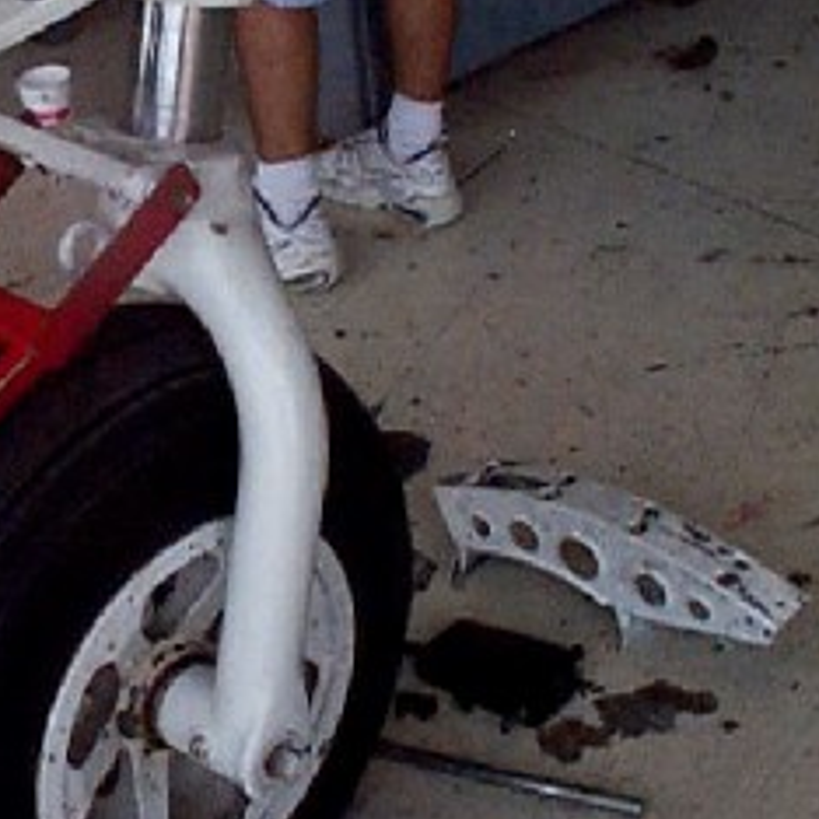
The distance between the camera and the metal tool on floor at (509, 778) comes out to 4.40 metres.
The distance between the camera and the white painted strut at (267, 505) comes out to 3.81 metres.
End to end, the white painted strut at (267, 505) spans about 0.72 metres.
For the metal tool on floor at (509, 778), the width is 0.03 metres.
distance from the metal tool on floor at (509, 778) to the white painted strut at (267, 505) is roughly 0.80 metres
